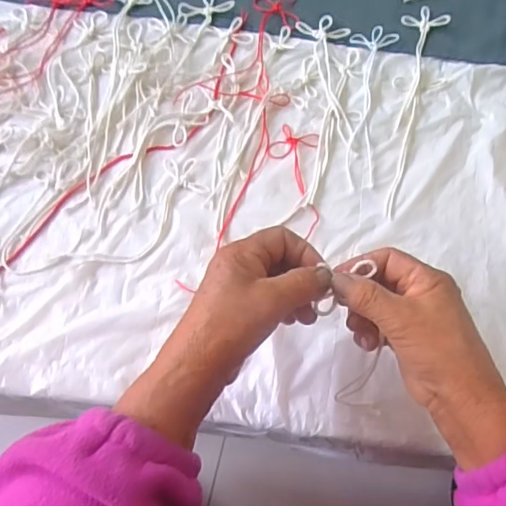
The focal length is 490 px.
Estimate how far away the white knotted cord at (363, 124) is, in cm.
50.4
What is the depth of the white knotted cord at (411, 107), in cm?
51.1
